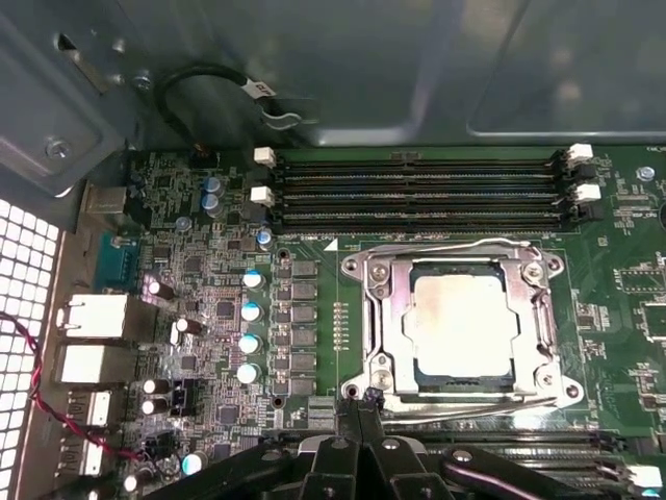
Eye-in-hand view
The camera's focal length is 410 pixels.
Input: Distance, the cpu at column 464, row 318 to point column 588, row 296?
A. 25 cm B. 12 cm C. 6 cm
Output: C.
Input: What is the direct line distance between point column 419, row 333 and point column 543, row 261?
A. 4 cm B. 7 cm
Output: B.
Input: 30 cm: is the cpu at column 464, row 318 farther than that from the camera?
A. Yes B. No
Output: B.
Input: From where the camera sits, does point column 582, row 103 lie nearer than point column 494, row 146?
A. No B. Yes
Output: B.
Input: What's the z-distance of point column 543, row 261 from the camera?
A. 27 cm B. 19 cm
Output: B.
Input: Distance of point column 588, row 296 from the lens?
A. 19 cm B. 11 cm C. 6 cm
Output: A.
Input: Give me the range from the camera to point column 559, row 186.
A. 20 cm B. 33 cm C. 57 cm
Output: A.
